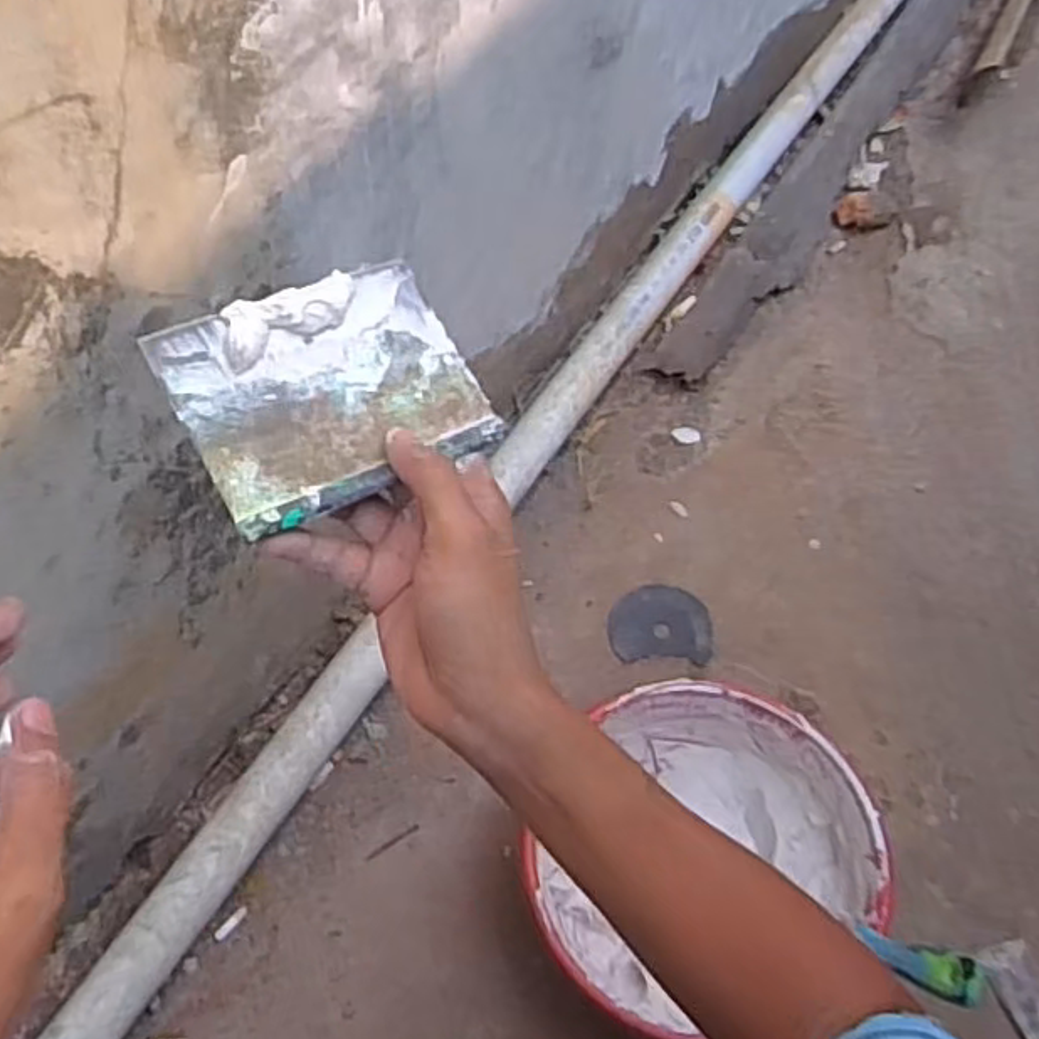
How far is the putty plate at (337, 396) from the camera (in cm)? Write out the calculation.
Opposite edges: (193, 447), (451, 338)
Physical span ≈ 11.0 cm
Apparent span = sqrt((451 - 193)^2 + (447 - 338)^2) = 280 px
Focal length ≈ 1030 px
Depth = focal length * physical span / apparent span = 1030 * 11.0 / 280 = 40.5 cm
